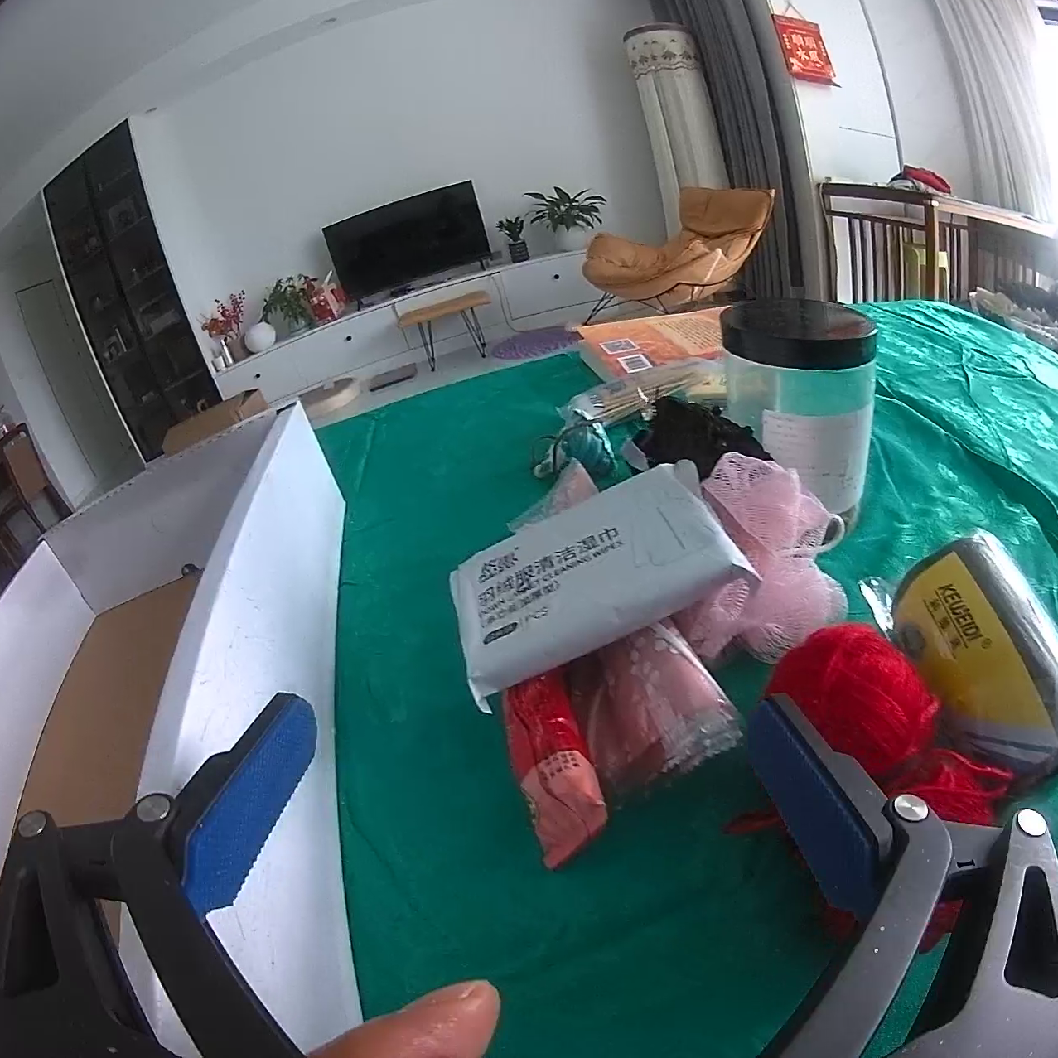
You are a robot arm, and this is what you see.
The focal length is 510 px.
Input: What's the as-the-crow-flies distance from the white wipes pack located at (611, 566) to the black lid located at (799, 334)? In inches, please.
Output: The actual distance between the white wipes pack located at (611, 566) and the black lid located at (799, 334) is close to 5.5 in.
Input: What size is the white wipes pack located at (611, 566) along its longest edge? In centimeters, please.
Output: Judging from the image, the white wipes pack located at (611, 566) is about 11.2 cm long.
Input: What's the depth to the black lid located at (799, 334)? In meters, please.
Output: The black lid located at (799, 334) lies at roughly 0.194 m from the camera.
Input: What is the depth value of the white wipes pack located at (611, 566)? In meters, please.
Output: The camera is separated from the white wipes pack located at (611, 566) by 0.195 m.
